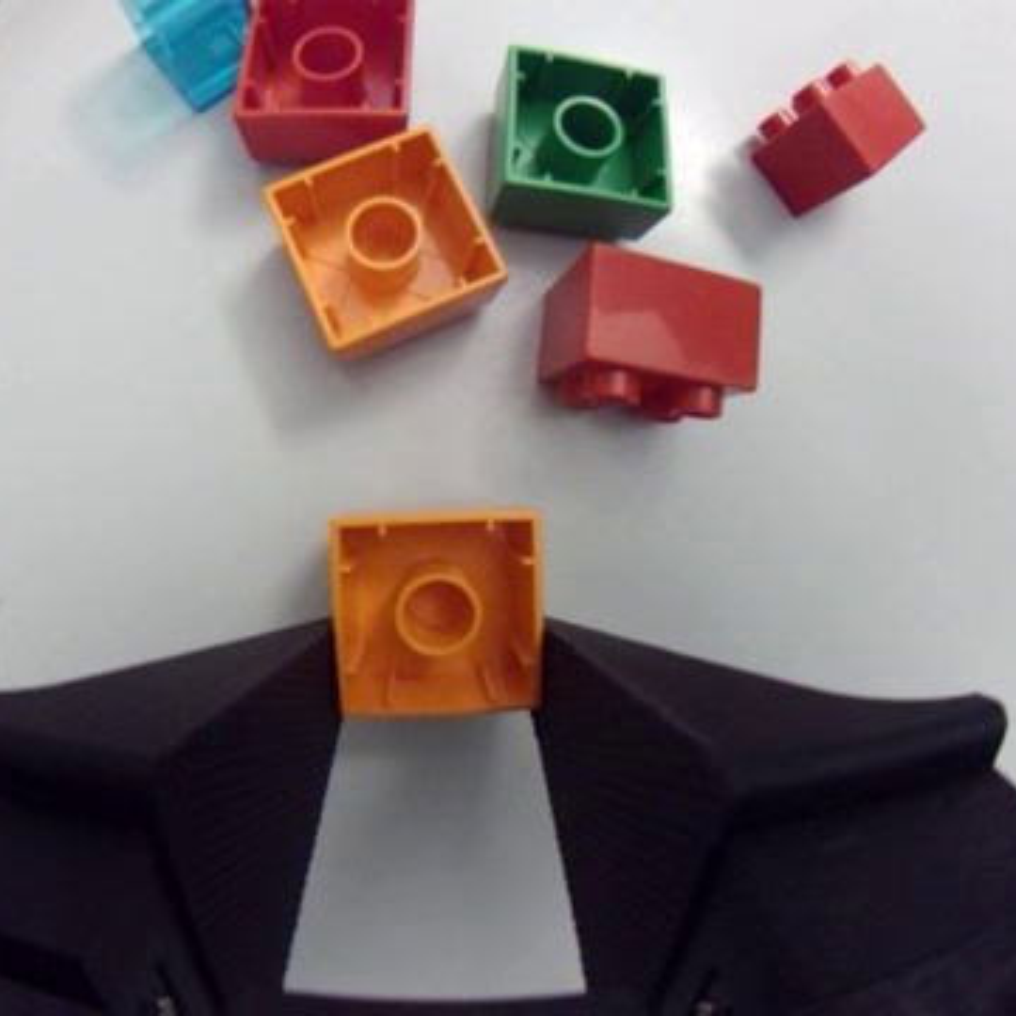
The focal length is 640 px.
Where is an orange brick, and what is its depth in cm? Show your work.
Position in the image: (438, 611)
Edges: (433, 513), (439, 714)
Apparent size = sqrt((439 - 433)^2 + (714 - 513)^2) = 201 px
Real size: about 3.2 cm
Depth = focal length * real size / apparent size = 640 * 3.2 / 201 = 10.2 cm
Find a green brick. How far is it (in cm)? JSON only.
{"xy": [579, 139], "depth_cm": 11.3}
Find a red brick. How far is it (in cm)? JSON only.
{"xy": [650, 323], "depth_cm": 9.5}
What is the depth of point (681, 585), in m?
0.13
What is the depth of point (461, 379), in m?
0.12
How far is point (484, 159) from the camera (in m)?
0.12
